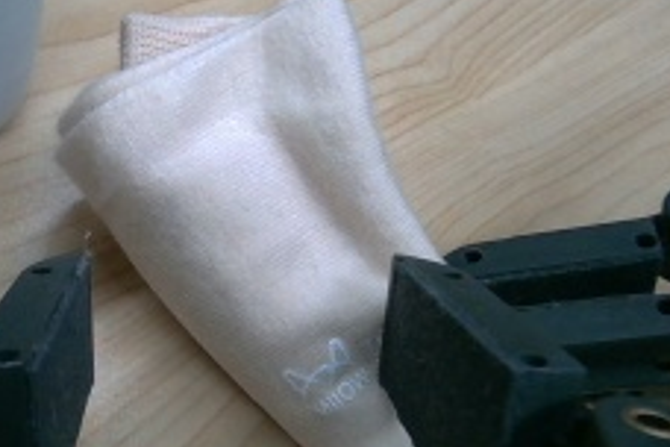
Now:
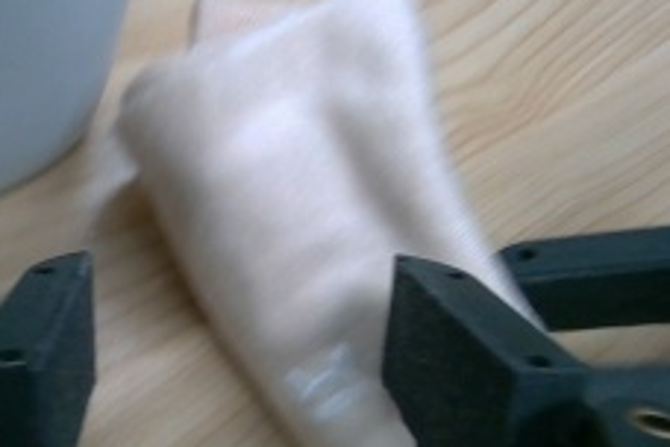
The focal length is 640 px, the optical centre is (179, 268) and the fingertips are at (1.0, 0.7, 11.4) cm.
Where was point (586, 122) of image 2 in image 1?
[521, 99]
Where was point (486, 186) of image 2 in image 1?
[420, 160]
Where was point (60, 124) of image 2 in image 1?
out of view
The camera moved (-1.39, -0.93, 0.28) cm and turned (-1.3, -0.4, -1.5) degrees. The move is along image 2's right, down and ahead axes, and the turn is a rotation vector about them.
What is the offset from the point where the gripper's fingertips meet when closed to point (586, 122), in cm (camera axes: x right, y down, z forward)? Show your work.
Same point in image 1: (521, 99)
Lens distortion: small
With the camera's turn undone = (521, 99) rotated by (1.3, 0.4, 1.5) degrees = (533, 92)
Parallax in x = 533 − 586 = -53 px
Pixels from centre = 533 − 179 = 354 px
Depth = (focal length × move right − pixels from centre × move ahead) / parallax = (640 × (-1.39) − 354 × 0.28) / (-53) = (-889.6 − 99.12) / (-53) = -988.72 / (-53) = 18.7 cm
Right of the camera = (x − centre x) × depth / focal length = (586 − 179) × 18.7 / 640 = 11.9 cm
Down from the camera = (y − centre y) × depth / focal length = (122 − 268) × 18.7 / 640 = -4.3 cm
From the fingertips = (right, down, depth) − fingertips = (11.9, -4.3, 18.7) − (1.0, 0.7, 11.4) = (10.9, -5.0, 7.3) cm
Between the fingers? no
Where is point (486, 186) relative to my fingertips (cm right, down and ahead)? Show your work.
Same point in image 1: (420, 160)
Lens distortion: small
With the camera's turn undone = (420, 160) rotated by (1.3, 0.4, 1.5) degrees = (429, 151)
Parallax in x = 429 − 486 = -57 px
Pixels from centre = 429 − 179 = 250 px
Depth = (focal length × move right − pixels from centre × move ahead) / parallax = (640 × (-1.39) − 250 × 0.28) / (-57) = (-889.6 − 70) / (-57) = -959.6 / (-57) = 16.8 cm
Right of the camera = (x − centre x) × depth / focal length = (486 − 179) × 16.8 / 640 = 8.1 cm
Down from the camera = (y − centre y) × depth / focal length = (186 − 268) × 16.8 / 640 = -2.2 cm
From the fingertips = (right, down, depth) − fingertips = (8.1, -2.2, 16.8) − (1.0, 0.7, 11.4) = (7.1, -2.9, 5.4) cm
Between the fingers? no
